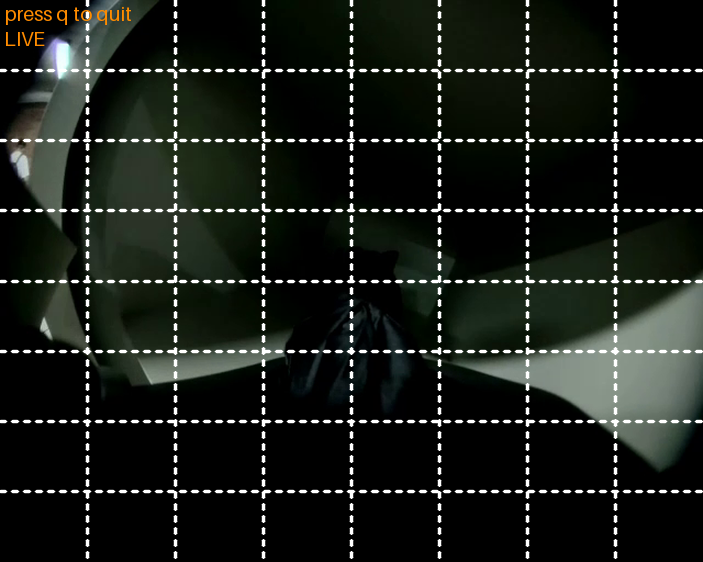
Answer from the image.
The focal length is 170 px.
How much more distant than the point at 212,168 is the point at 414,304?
22.8 centimetres more distance.
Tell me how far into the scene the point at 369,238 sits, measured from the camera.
Maybe 31.1 centimetres.
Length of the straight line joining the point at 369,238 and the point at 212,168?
Looks like 26.1 centimetres.
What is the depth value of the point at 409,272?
31.7 centimetres from the camera.
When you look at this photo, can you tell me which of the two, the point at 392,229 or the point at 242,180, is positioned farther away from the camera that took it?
The point at 392,229 is the more distant one.
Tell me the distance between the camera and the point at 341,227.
It's 31.5 centimetres away.
